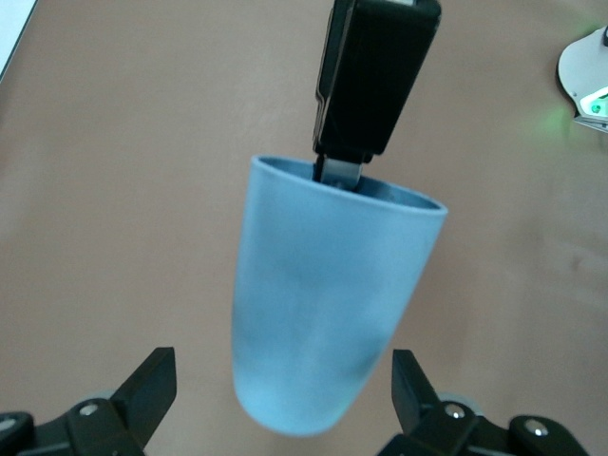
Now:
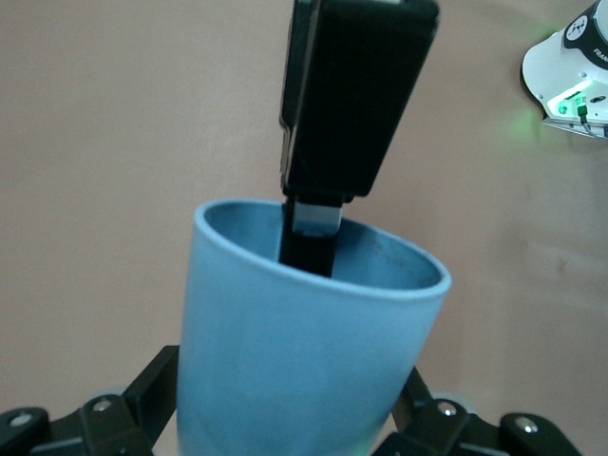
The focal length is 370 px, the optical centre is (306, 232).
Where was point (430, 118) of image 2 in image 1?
[459, 109]
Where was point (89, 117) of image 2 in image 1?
[140, 87]
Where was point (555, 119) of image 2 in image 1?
[587, 117]
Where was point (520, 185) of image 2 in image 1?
[542, 181]
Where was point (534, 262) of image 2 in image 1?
[548, 257]
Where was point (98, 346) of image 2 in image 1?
[135, 293]
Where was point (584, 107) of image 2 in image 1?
out of view
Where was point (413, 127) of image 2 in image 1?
[441, 117]
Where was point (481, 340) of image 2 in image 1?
[486, 325]
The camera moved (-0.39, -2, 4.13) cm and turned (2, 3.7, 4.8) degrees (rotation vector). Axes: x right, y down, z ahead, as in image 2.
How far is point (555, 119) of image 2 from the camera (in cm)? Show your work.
In image 1: (587, 117)
Lens distortion: small
Corrected for the turn = (587, 117) rotated by (-2, -3.7, -4.8) degrees = (539, 115)
Parallax in x = 539 - 555 = -16 px
Pixels from centre = 539 - 306 = 233 px
Depth = (focal length * move right - pixels from centre * move ahead) / parallax = (370 * (-0.39) - 233 * 4.13) / (-16) = (-144.3 - 962.29) / (-16) = -1106.59 / (-16) = 69.2 cm
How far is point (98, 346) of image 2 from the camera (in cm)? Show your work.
In image 1: (135, 293)
Lens distortion: small
Corrected for the turn = (135, 293) rotated by (-2, -3.7, -4.8) degrees = (110, 324)
Parallax in y = 324 - 346 = -22 px
Pixels from centre = 324 - 232 = 92 px
Depth = (focal length * move down - pixels from centre * move ahead) / parallax = (370 * (-2) - 92 * 4.13) / (-22) = (-740 - 379.96) / (-22) = -1119.96 / (-22) = 50.9 cm
